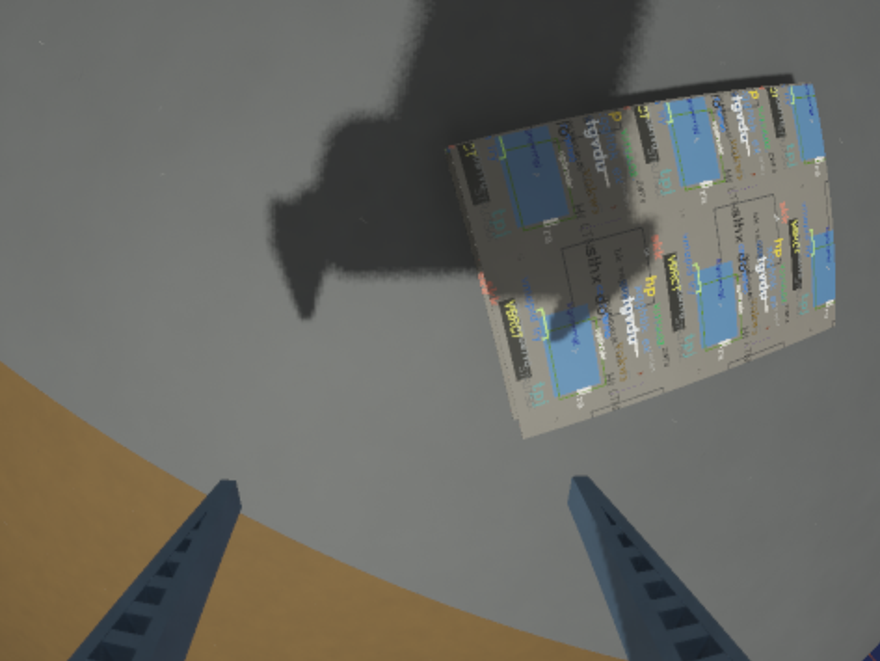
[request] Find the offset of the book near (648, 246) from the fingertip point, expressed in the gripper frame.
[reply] It needs 9.5 cm to the right, 5.5 cm up and 7.4 cm forward.
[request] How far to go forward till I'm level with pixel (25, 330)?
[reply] About 8.4 cm.
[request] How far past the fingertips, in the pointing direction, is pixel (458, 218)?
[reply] Something like 9.1 cm.
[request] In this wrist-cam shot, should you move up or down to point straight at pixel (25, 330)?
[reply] Camera frame says up.
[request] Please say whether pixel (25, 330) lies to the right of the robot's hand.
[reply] no
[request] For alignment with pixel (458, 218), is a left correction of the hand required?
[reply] no
